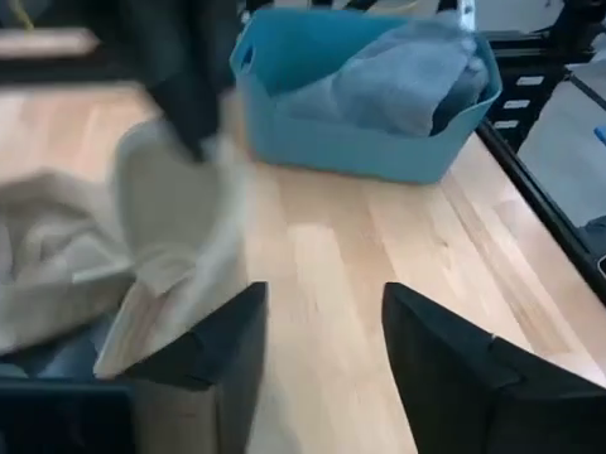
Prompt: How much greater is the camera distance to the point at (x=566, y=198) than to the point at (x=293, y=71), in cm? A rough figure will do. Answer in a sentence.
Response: Relative to the point at (x=293, y=71), the point at (x=566, y=198) is further back by 110 centimetres.

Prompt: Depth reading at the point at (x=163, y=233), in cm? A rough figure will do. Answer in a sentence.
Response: The distance between the camera and the point at (x=163, y=233) comes out to 20 centimetres.

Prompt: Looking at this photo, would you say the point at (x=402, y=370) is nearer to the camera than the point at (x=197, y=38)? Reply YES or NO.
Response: YES

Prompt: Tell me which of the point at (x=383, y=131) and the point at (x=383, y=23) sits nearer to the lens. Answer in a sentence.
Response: Of the point at (x=383, y=131) and the point at (x=383, y=23), the camera is closer to the point at (x=383, y=131).

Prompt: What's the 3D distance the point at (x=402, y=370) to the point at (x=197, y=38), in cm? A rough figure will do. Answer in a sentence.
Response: In the real scene, the point at (x=402, y=370) and the point at (x=197, y=38) are separated by 14 centimetres, point to point.

